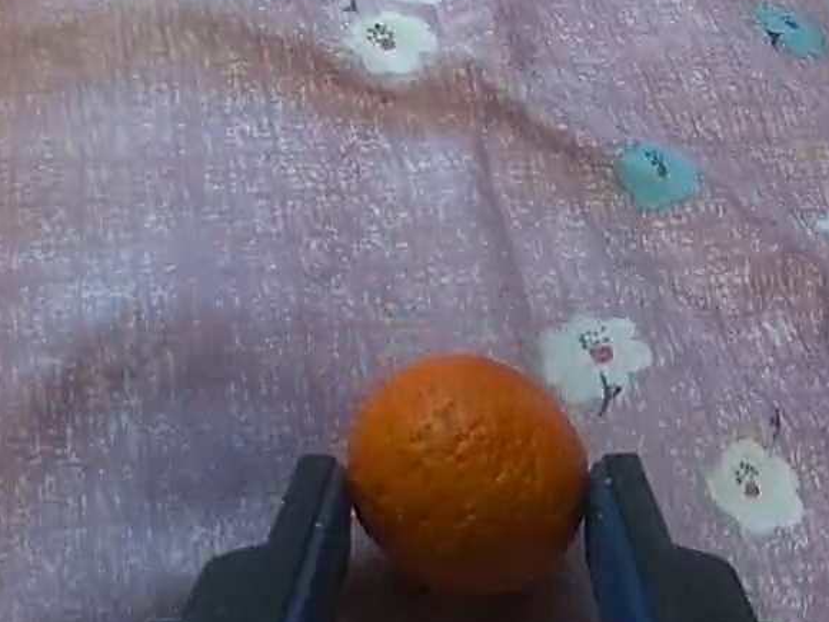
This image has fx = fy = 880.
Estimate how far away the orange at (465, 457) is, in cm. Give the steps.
Real size ≈ 3.3 cm
Opposite edges: (465, 353), (465, 594)
Size in pixels = 594 - 353 = 241 px
Distance from the camera = focal length * real size / size in pixels = 880 * 3.3 / 241 = 12.0 cm
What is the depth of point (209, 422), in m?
0.134
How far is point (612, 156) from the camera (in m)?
0.187
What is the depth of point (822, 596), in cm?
14.4
